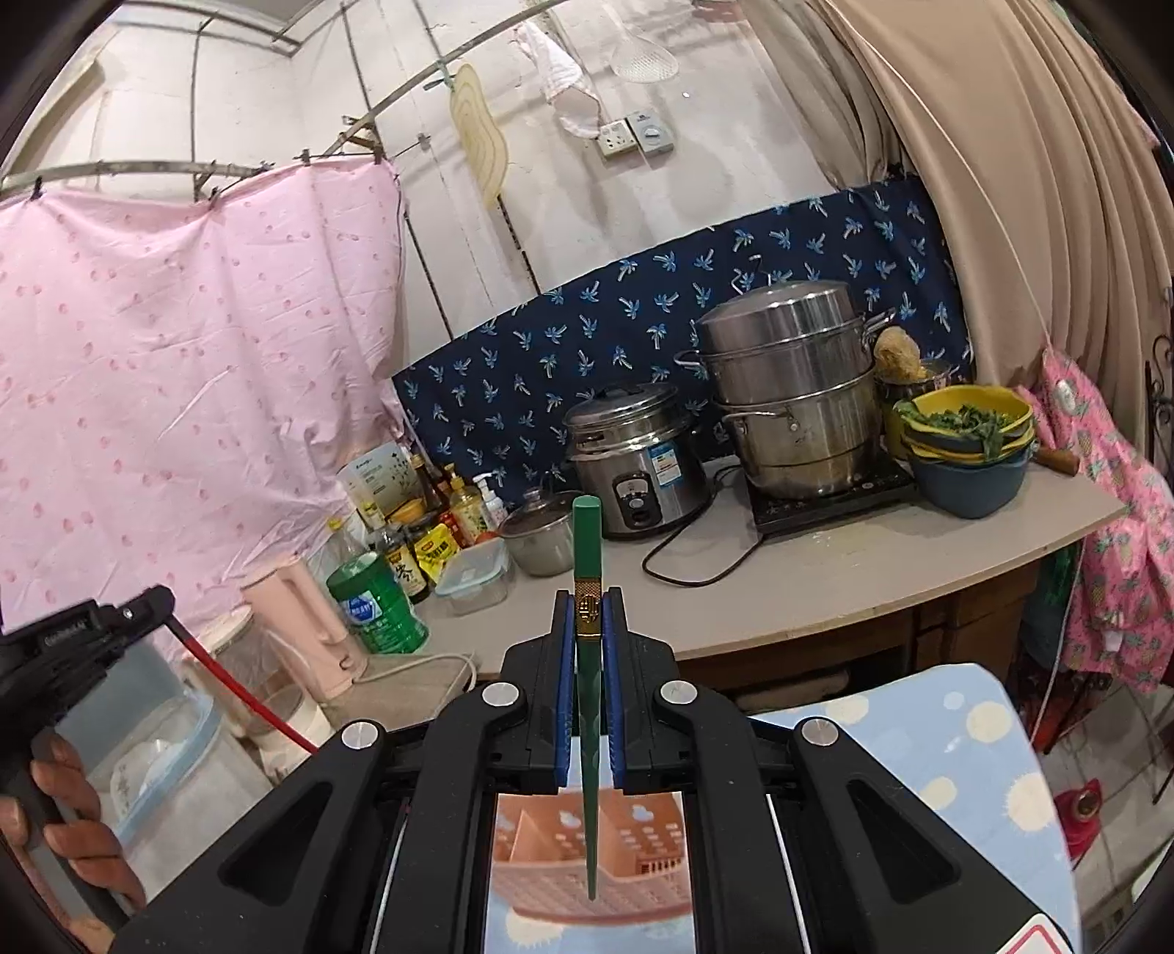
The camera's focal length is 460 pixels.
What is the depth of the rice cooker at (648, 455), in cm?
85.3
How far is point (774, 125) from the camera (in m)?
0.78
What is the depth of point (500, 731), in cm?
6.5
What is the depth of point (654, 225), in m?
0.95
